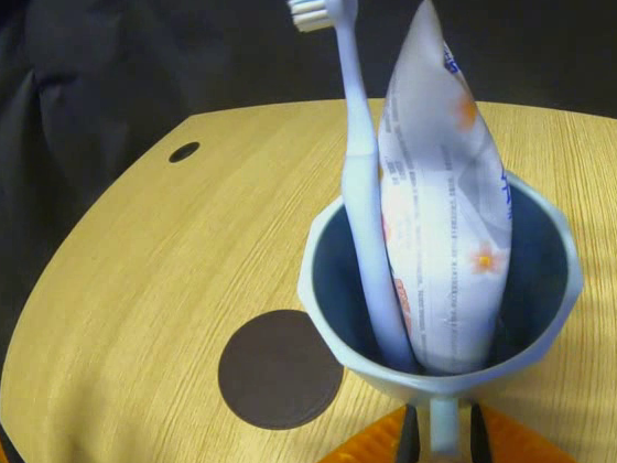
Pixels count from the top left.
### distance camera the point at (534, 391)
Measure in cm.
about 15.0 cm

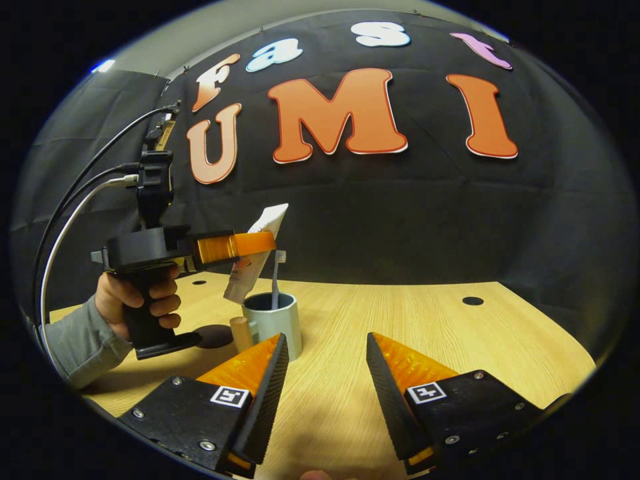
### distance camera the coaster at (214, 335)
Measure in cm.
about 33.4 cm

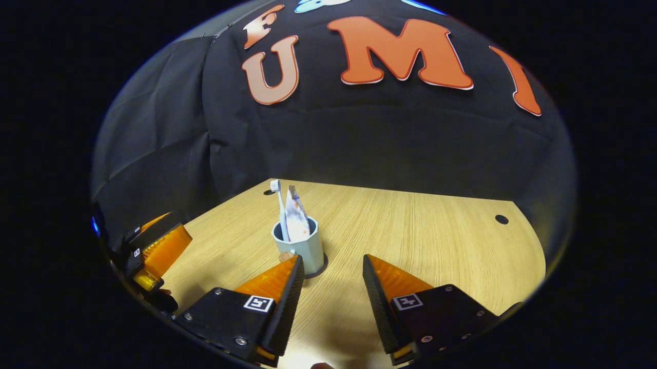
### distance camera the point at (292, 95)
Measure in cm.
about 44.4 cm

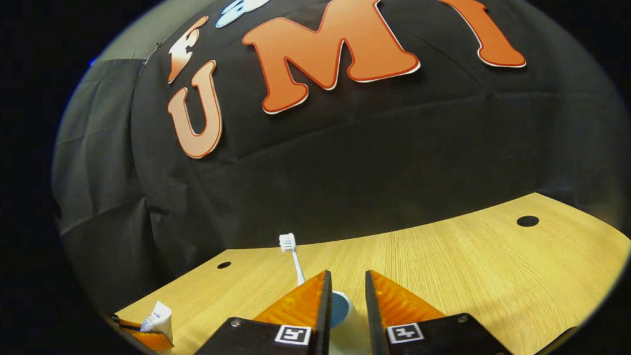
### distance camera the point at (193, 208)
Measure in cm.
about 71.8 cm

